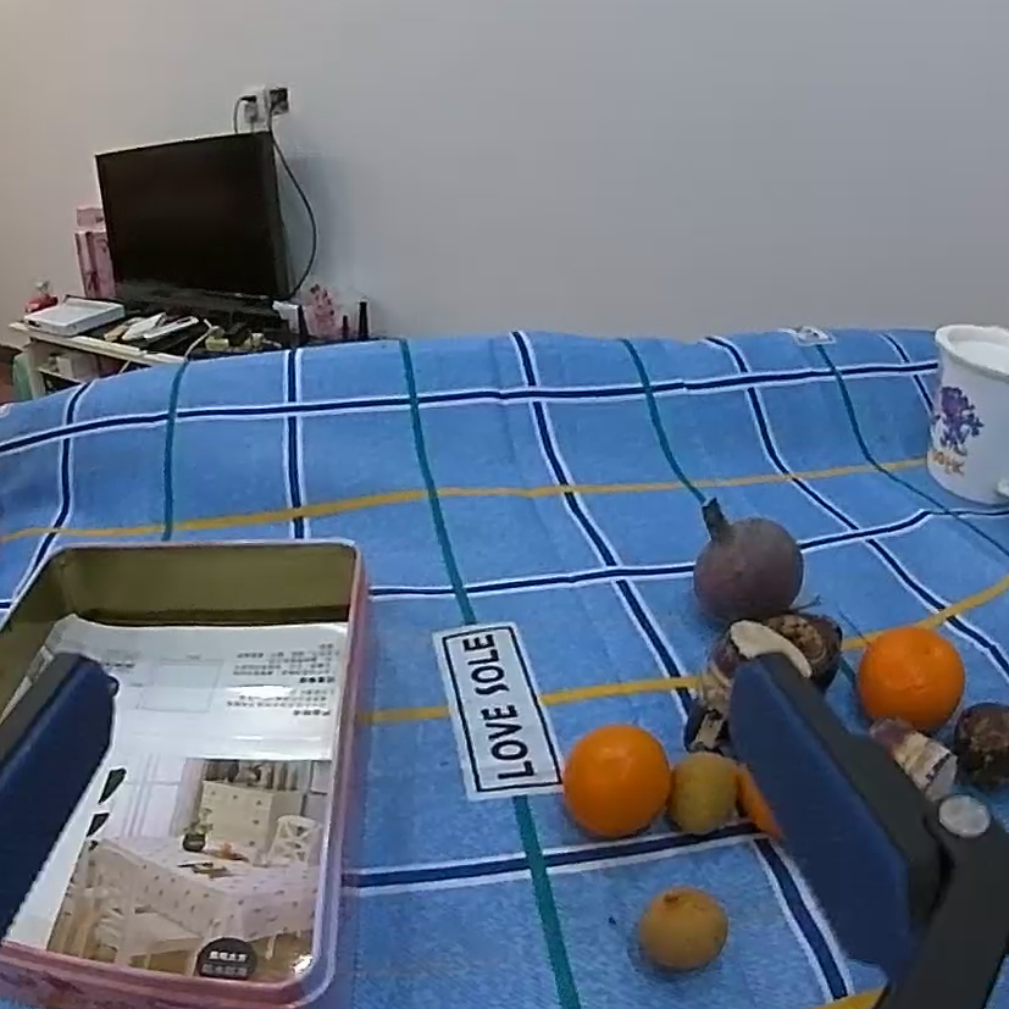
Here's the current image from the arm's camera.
If a divider is placed between the yellow-brown round fruit at pixel (x=680, y=931) and the white label reading LOVE SOLE at pixel (x=503, y=732), on which side of it in the image does the yellow-brown round fruit at pixel (x=680, y=931) end up, left or right? Answer: right
If every pixel's x is replaced by image width minus x, does the yellow-brown round fruit at pixel (x=680, y=931) then sit to the right or left of the white label reading LOVE SOLE at pixel (x=503, y=732)? Answer: left
